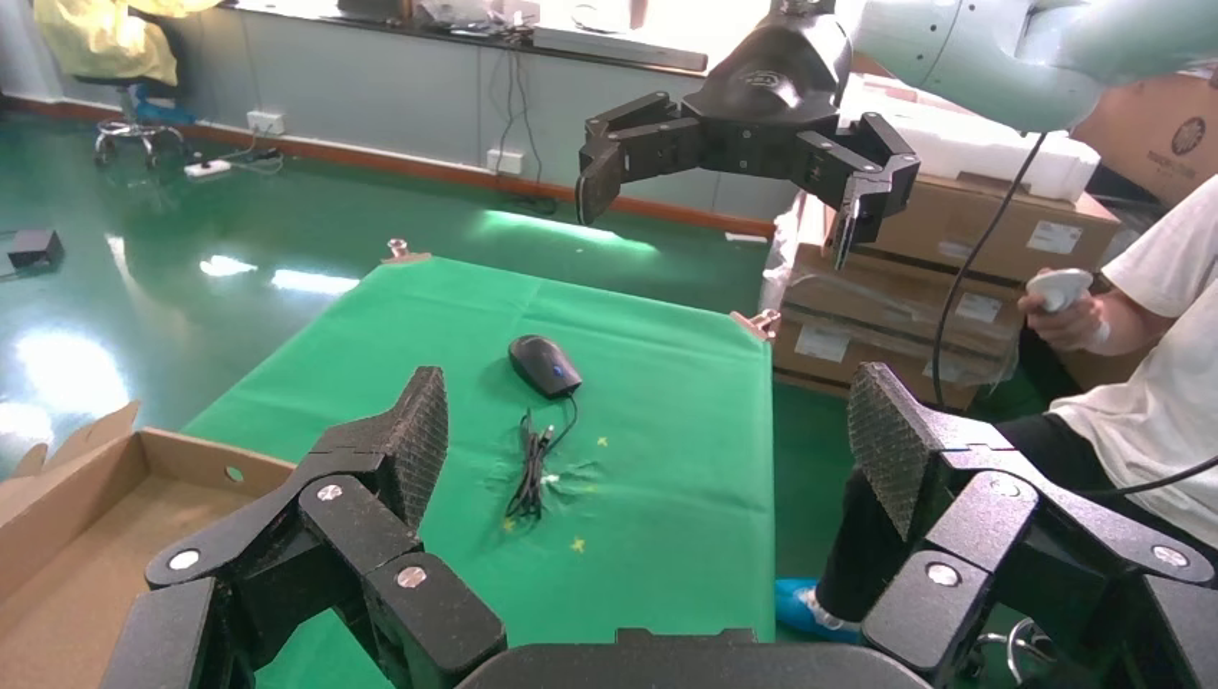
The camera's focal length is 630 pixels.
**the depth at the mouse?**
73.8 centimetres

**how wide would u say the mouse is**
5.9 centimetres

